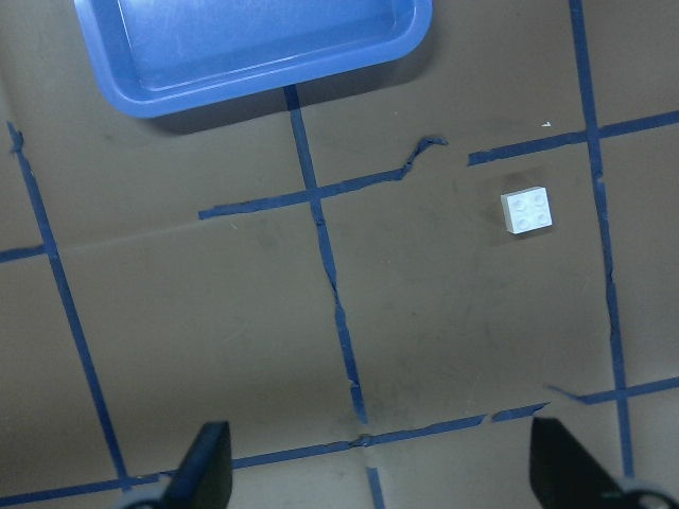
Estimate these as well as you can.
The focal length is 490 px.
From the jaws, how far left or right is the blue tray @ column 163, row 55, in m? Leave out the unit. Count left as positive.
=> +0.160
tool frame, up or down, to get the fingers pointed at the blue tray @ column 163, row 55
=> up
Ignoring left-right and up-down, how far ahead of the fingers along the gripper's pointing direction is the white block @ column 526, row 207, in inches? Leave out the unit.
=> 10.0
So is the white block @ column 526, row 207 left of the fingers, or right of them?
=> right
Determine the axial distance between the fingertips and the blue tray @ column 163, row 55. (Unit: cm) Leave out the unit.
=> 27.0
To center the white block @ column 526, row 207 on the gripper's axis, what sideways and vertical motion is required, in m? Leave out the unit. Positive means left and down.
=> [-0.139, -0.069]
